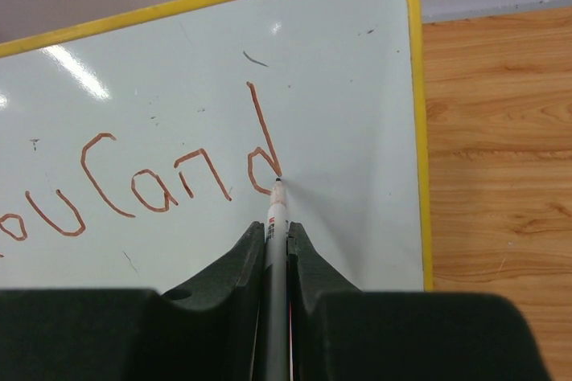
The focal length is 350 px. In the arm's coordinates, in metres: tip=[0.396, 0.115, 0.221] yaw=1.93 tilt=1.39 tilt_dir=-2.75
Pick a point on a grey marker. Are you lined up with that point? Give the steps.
Grey marker: pixel (277, 228)
Spot straight below the gripper: (330, 311)
Error right in the picture ≈ 0.003 m
Error up in the picture ≈ -0.004 m
Picture right, in the arm's axes = (cos(yaw), sin(yaw)) = (cos(1.93), sin(1.93)) = (-0.352, 0.936)
Picture up, in the arm's axes = (-sin(yaw), cos(yaw)) = (-0.936, -0.352)
Move = error right · picture right + error up · picture up = 0.003 · (-0.352, 0.936) + (-0.004) · (-0.936, -0.352) = (0.003, 0.004) m
Target = tip + move = (0.396, 0.115) + (0.003, 0.004) = (0.399, 0.119) m
Distance to move = √(0.003² + 0.004²) = 0.005 m
Lined up (within 0.02 m)? 0.005 < 0.02, so yes
